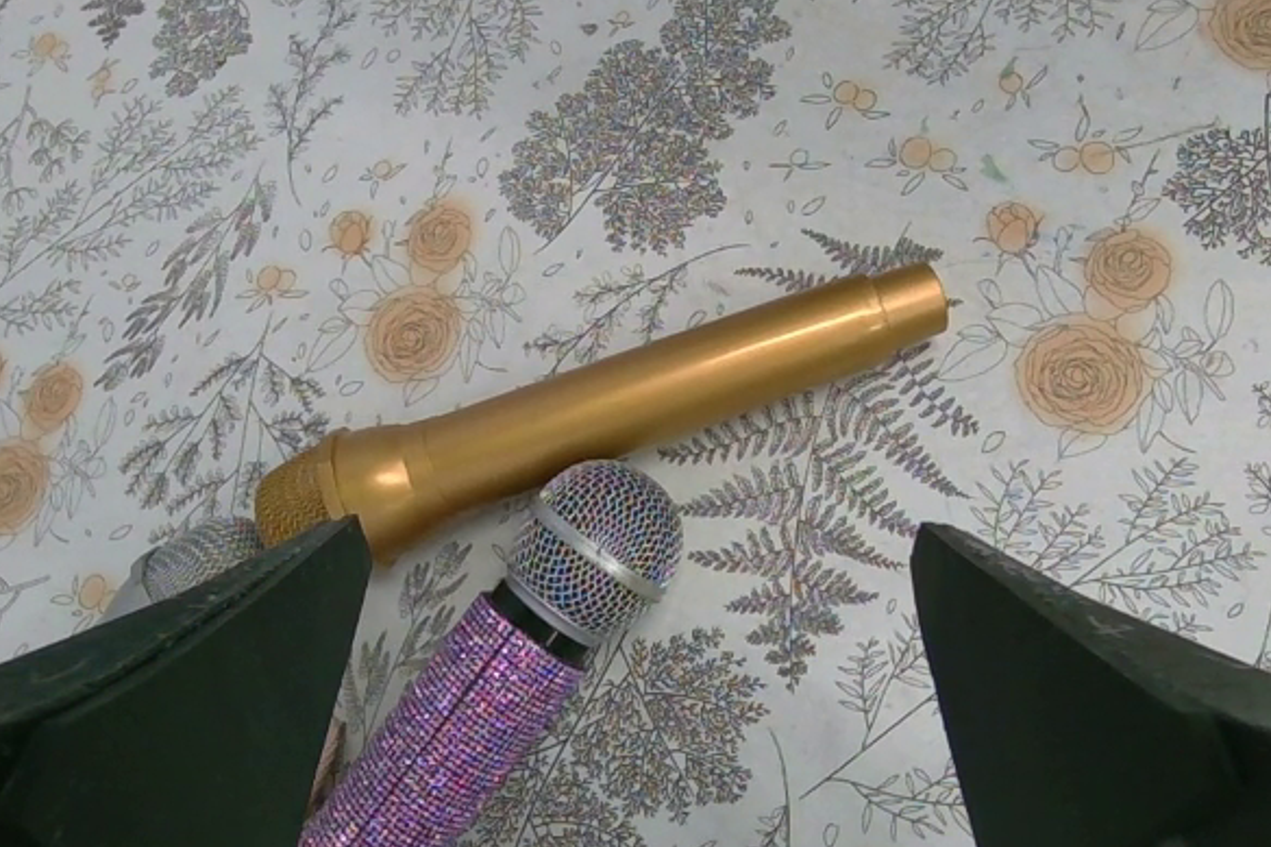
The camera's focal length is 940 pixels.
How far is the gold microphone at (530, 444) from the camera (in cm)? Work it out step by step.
Real size ~ 23.0 cm
Opposite edges: (260, 527), (947, 319)
Apparent size = sqrt((947 - 260)**2 + (527 - 319)**2) = 718 px
Distance from the camera = focal length * real size / apparent size = 940 * 23.0 / 718 = 30.1 cm
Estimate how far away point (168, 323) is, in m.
0.383
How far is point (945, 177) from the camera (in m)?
0.331
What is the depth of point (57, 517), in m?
0.368
